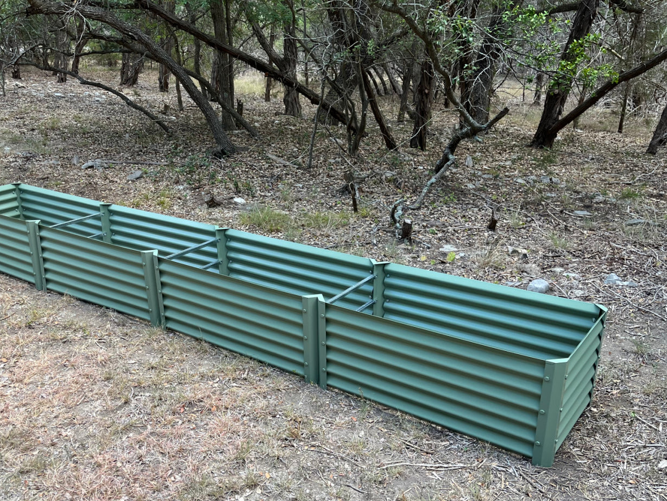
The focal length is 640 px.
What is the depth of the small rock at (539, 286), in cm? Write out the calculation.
Edges: (528, 284), (550, 288)
True span: about 23.1 cm
Span in the image = sqrt((550 - 528)^2 + (288 - 284)^2) = 22 px
Distance = focal length * true span / span in the image = 640 * 23.1 / 22 = 672.0 cm
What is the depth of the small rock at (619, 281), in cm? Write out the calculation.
Edges: (604, 280), (638, 284)
True span: about 36.2 cm
Span in the image = sqrt((638 - 604)^2 + (284 - 280)^2) = 34 px
Distance = focal length * true span / span in the image = 640 * 36.2 / 34 = 681.4 cm
